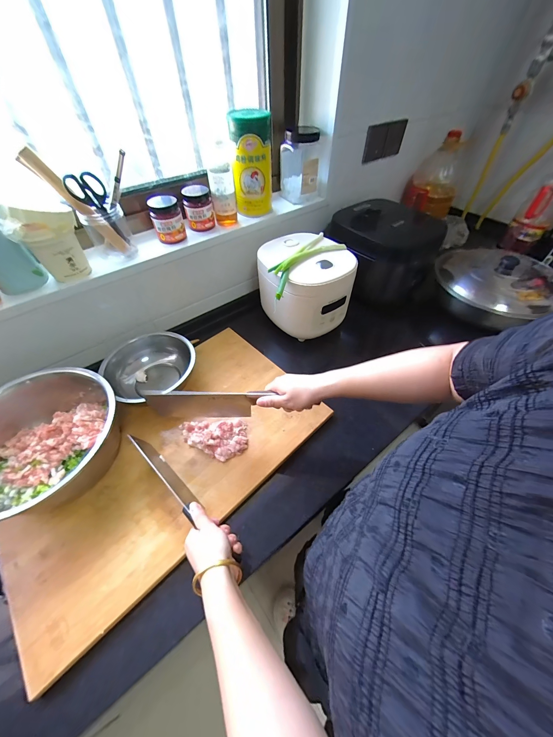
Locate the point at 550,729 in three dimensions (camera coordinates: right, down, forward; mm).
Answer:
(103, 136, 101)

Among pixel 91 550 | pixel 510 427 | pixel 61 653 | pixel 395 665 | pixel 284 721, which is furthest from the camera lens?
pixel 91 550

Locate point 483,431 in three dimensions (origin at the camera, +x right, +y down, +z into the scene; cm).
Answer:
(15.2, 4.7, 19.7)

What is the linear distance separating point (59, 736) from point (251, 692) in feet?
1.043

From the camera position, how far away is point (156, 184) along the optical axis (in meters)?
0.652

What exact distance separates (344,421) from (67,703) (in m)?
0.581

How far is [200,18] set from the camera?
685 millimetres

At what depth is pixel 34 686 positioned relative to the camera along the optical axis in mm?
345

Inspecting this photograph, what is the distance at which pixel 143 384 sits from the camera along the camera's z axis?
654 mm

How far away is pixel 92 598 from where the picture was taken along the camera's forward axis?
399 mm

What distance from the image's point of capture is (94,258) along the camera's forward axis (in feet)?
1.969

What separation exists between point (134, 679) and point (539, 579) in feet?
1.660

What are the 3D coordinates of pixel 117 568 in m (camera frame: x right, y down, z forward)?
(-0.250, 0.315, 0.421)

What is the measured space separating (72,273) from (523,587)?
746 millimetres

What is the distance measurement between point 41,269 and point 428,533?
2.481 ft

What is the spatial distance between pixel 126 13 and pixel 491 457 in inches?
42.99

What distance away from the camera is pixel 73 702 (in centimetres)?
34.9

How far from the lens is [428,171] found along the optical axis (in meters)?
1.026

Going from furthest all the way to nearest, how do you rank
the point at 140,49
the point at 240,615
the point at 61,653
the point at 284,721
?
the point at 140,49
the point at 61,653
the point at 240,615
the point at 284,721

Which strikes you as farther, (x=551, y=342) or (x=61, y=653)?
(x=61, y=653)

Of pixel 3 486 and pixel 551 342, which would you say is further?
pixel 3 486

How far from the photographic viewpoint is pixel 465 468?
0.616ft

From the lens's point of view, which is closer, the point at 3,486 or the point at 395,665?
the point at 395,665
